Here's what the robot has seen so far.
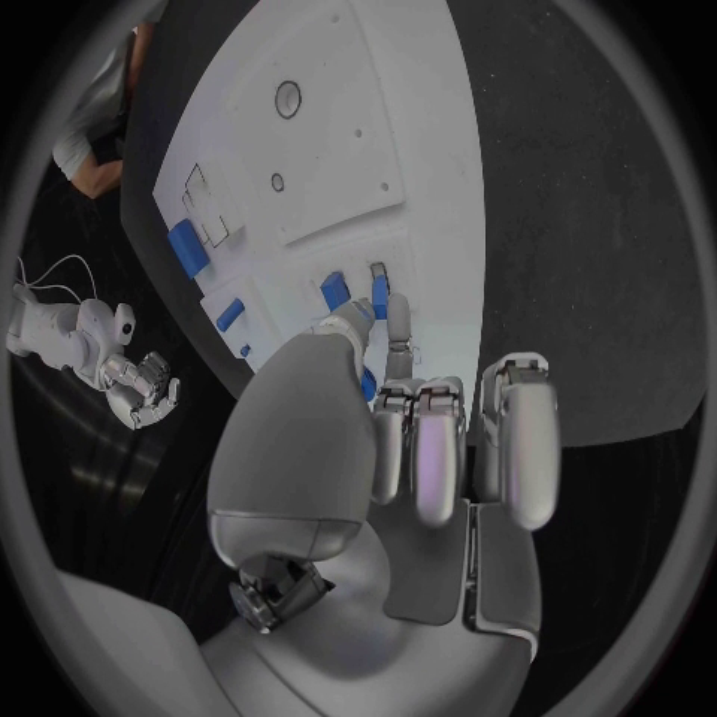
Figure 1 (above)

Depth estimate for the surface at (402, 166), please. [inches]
The surface at (402, 166) sits about 3.9 in away.
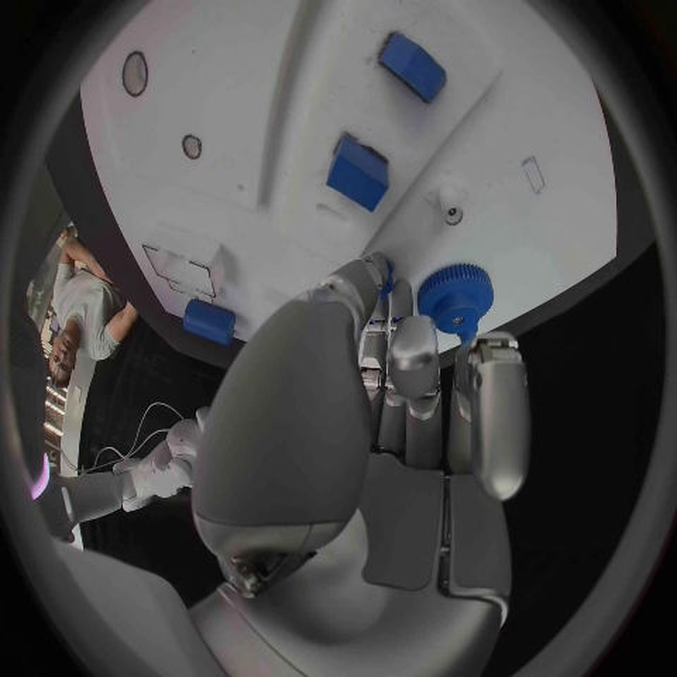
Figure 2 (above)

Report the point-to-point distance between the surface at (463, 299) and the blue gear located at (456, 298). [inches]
Somewhere around 0.2 in.
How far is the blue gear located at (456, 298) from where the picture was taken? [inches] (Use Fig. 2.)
It's about 4.5 in away.
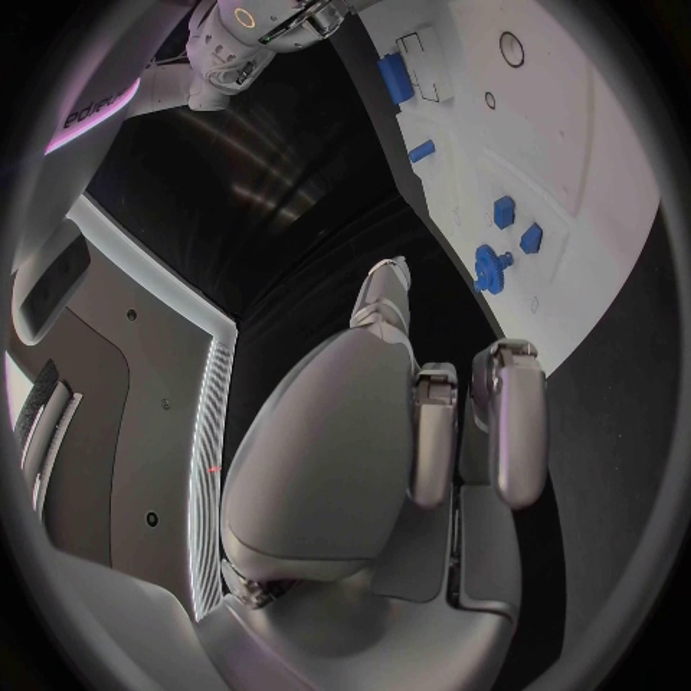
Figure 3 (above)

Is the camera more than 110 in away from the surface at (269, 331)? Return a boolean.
false
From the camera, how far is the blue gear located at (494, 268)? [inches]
The blue gear located at (494, 268) sits about 8.0 in away.
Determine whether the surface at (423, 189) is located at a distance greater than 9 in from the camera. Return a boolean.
true
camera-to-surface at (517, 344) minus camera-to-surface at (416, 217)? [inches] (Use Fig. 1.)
The surface at (517, 344) sits 1.0 in further back.
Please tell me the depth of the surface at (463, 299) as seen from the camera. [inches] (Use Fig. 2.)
About 4.4 in.
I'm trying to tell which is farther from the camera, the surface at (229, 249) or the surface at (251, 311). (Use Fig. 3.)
The surface at (251, 311), it's more distant.
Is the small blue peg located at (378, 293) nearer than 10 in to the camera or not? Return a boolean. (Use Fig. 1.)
true
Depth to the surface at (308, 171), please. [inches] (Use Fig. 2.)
I'd estimate 2.9 in.
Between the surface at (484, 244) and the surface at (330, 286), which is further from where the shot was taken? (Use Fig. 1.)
Farther: the surface at (330, 286)
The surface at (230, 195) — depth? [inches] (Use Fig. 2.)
The depth is 3.3 in.
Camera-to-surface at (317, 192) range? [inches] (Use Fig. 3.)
The surface at (317, 192) sits about 43.6 in away.
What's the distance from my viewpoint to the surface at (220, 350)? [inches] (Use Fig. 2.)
13.9 in.
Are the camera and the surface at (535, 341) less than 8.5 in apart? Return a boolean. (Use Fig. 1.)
true
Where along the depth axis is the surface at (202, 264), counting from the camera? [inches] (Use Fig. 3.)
Depth: 51.5 in.
